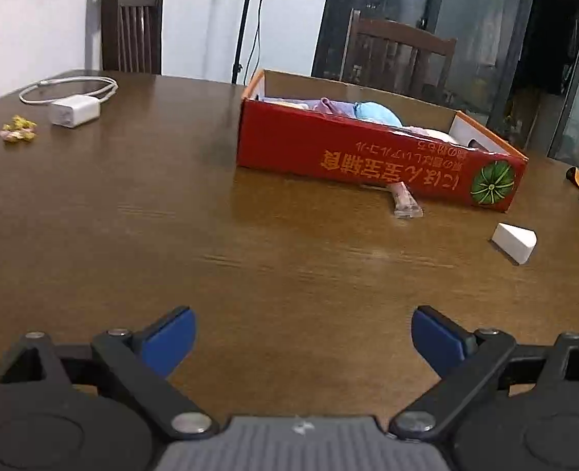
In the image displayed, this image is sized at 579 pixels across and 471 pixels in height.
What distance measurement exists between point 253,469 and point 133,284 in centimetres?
19.3

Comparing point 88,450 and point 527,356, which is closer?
point 88,450

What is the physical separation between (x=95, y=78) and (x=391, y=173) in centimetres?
59.6

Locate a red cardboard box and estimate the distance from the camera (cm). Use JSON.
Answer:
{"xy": [379, 167], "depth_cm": 37.9}

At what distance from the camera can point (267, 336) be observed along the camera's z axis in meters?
0.205

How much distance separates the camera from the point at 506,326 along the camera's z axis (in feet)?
0.778

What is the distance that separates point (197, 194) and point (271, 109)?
0.107 m

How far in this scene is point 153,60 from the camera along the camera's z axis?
41.72 inches

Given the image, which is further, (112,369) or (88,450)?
(112,369)

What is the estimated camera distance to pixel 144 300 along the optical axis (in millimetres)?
210

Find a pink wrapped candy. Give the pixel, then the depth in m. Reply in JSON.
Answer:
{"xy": [405, 200], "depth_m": 0.349}

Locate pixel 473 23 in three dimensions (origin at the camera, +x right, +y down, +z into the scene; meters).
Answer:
(1.059, -1.221, 1.792)

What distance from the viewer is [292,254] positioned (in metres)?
0.273

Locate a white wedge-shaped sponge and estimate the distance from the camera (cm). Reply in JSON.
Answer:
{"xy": [515, 241], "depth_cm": 31.3}

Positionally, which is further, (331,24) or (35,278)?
(331,24)

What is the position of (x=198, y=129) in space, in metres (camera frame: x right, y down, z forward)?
(-0.117, -0.133, 0.466)

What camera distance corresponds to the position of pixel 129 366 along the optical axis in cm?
7.8

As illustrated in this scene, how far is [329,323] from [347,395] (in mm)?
51

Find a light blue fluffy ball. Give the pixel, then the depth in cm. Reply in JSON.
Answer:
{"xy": [376, 113], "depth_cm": 52.0}

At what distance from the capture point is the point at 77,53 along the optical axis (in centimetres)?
72.5

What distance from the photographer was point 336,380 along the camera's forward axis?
18.5 centimetres
